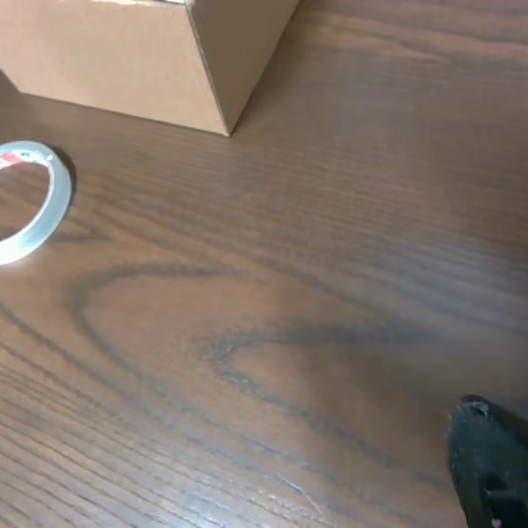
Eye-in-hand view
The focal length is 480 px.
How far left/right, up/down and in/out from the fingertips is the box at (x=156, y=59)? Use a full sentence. The move that takes the tool tip to the box at (x=156, y=59), in its own frame, is 3.4 cm left, 6.4 cm up and 22.8 cm forward.
